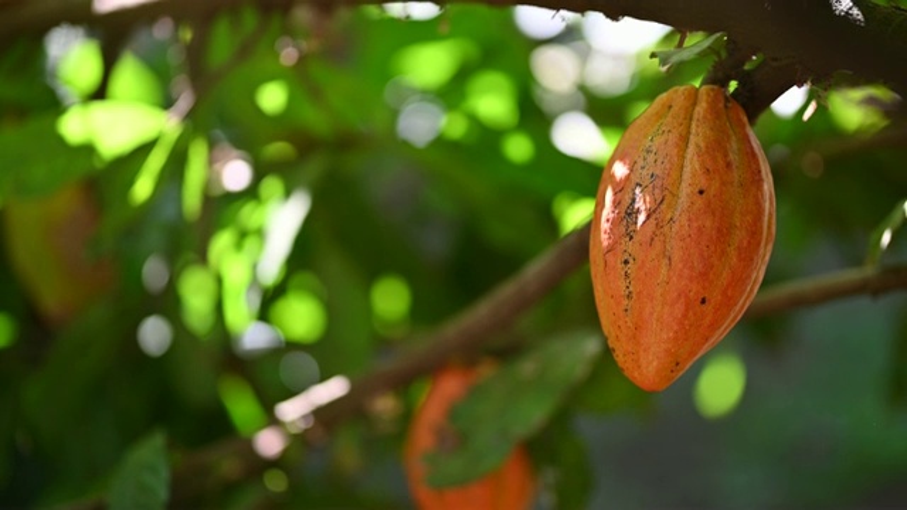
- Can I get the width of the ripe cacao fruit at (680, 233)? In m, please.
- 0.10 m.
- What is the distance between the camera and the green leaf at (512, 405)? In m, please.
- 1.66 m.
- What's the overall length of the ripe cacao fruit at (680, 233)? In m, please.
- 0.17 m.
